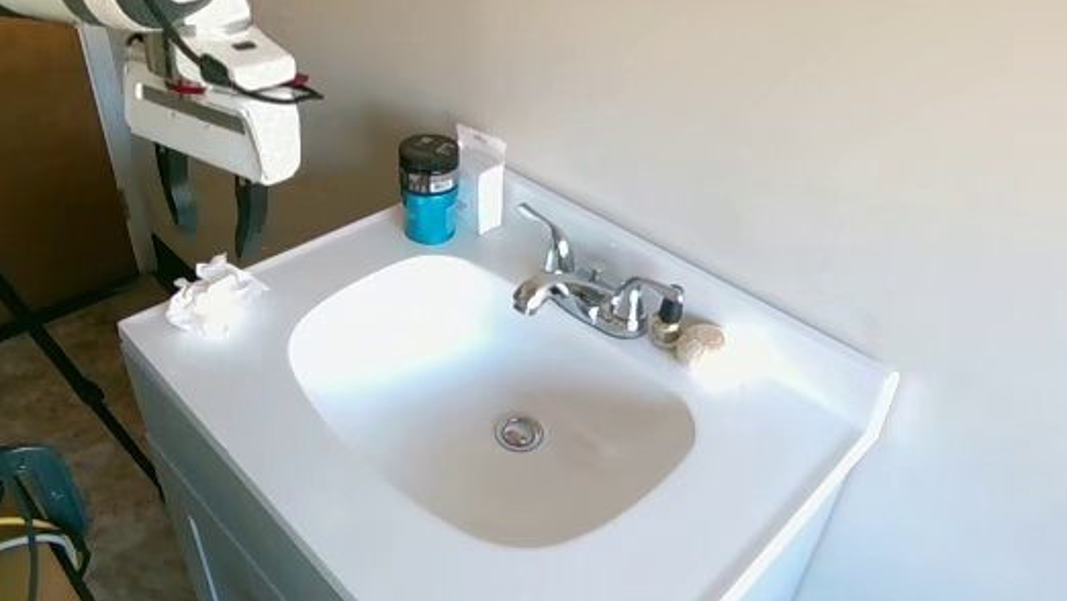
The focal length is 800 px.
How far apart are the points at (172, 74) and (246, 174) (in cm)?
9.9
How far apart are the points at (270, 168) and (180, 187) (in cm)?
15.2
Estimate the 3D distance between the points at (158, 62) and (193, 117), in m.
0.06
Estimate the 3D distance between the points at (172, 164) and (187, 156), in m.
0.02
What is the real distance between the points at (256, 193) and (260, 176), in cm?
4.3
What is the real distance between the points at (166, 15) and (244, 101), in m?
0.09
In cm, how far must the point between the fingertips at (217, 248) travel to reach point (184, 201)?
5.5
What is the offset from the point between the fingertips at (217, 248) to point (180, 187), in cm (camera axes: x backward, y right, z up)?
1.0, -3.2, 5.8
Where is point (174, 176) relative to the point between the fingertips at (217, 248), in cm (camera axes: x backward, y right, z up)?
1.8, -3.4, 6.7
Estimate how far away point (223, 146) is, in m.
0.68
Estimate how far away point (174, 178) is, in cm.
75.1
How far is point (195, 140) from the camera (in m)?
0.70
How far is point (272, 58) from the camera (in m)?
0.65
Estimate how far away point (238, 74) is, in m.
0.62
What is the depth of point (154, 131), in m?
0.73
